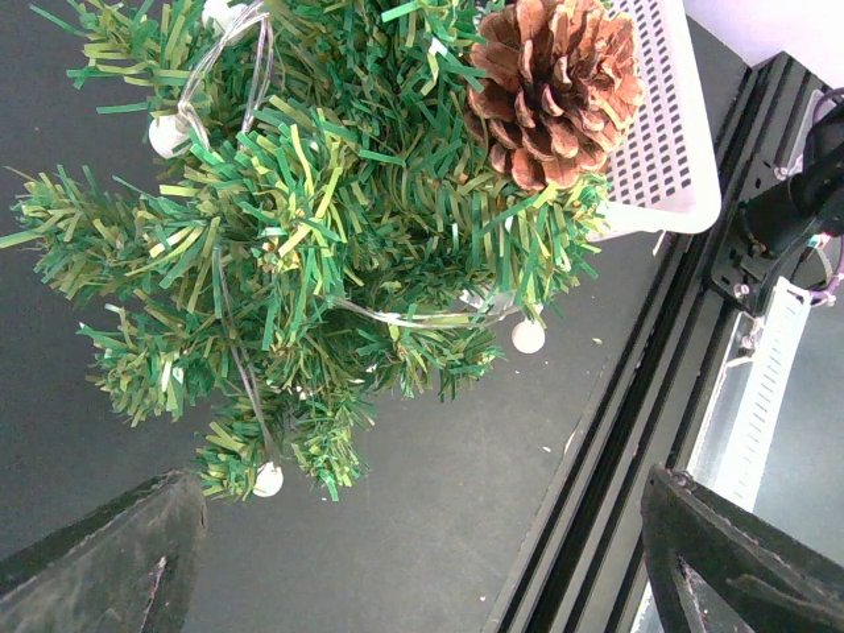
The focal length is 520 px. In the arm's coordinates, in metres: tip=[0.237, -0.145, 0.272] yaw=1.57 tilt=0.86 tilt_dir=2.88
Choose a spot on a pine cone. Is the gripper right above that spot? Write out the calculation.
Pine cone: pixel (561, 98)
Where the gripper would land: (311, 515)
Error right in the picture ≈ 0.024 m
Error up in the picture ≈ 0.083 m
Picture right, in the arm's axes = (cos(yaw), sin(yaw)) = (cos(1.57), sin(1.57)) = (0.001, 1.000)
Picture up, in the arm's axes = (-sin(yaw), cos(yaw)) = (-1.000, 0.001)
Move = error right × picture right + error up × picture up = 0.024 × (0.001, 1.000) + 0.083 × (-1.000, 0.001) = (-0.083, 0.024) m
New position = tip + move = (0.237, -0.145) + (-0.083, 0.024) = (0.154, -0.121) m
Distance to move = √((-0.083)² + 0.024²) = 0.086 m
Lined up (within 0.02 m)? 0.086 ≥ 0.02, so no
